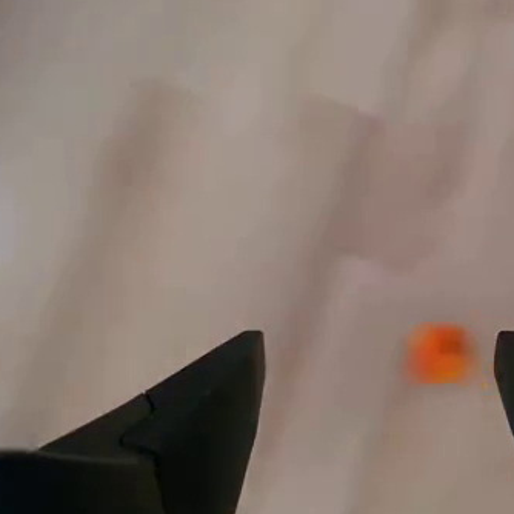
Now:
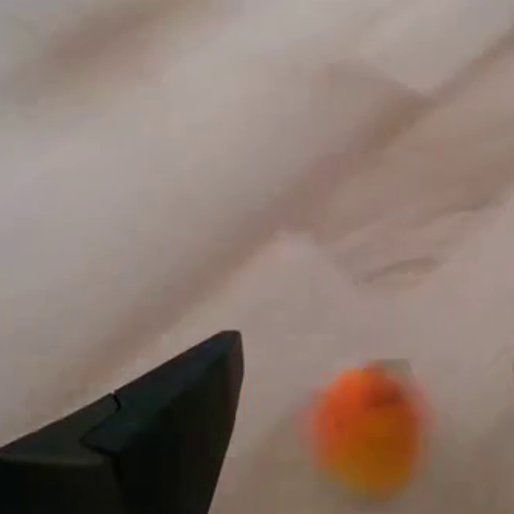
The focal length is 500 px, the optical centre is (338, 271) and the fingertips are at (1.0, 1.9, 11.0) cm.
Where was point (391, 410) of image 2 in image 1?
[454, 351]
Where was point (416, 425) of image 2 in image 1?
[468, 353]
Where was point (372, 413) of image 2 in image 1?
[445, 357]
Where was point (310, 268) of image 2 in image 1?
[374, 278]
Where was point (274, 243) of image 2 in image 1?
[342, 272]
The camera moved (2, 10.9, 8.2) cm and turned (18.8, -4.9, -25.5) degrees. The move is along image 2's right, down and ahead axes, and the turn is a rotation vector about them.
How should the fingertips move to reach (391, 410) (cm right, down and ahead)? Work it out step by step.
Match in image 1: (454, 351)
Lens distortion: small
Without the rotation = (454, 351) rotated by (-18.8, 4.9, 25.5) degrees = (424, 596)
Disparity in y = 596 - 410 = 186 px
Pixels from centre = 596 - 271 = 325 px
Depth = (focal length * move down - pixels from centre * move ahead) / disparity = (500 * 10.9 - 325 * 8.2) / 186 = (5450 - 2665) / 186 = 2785 / 186 = 15.0 cm
Right of the camera = (x - centre x) * depth / focal length = (391 - 338) * 15.0 / 500 = 1.6 cm
Down from the camera = (y - centre y) * depth / focal length = (410 - 271) * 15.0 / 500 = 4.2 cm
From the fingertips = (right, down, depth) - fingertips = (1.6, 4.2, 15.0) - (1.0, 1.9, 11.0) = (0.6, 2.3, 4.0) cm
Between the fingers? no
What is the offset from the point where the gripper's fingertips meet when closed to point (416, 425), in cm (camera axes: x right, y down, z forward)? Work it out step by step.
Match in image 1: (468, 353)
Lens distortion: small
Without the rotation = (468, 353) rotated by (-18.8, 4.9, 25.5) degrees = (439, 607)
Disparity in y = 607 - 425 = 182 px
Pixels from centre = 607 - 271 = 336 px
Depth = (focal length * move down - pixels from centre * move ahead) / disparity = (500 * 10.9 - 336 * 8.2) / 182 = (5450 - 2755.2) / 182 = 2694.8 / 182 = 14.8 cm
Right of the camera = (x - centre x) * depth / focal length = (416 - 338) * 14.8 / 500 = 2.3 cm
Down from the camera = (y - centre y) * depth / focal length = (425 - 271) * 14.8 / 500 = 4.6 cm
From the fingertips = (right, down, depth) - fingertips = (2.3, 4.6, 14.8) - (1.0, 1.9, 11.0) = (1.3, 2.7, 3.8) cm
Between the fingers? no
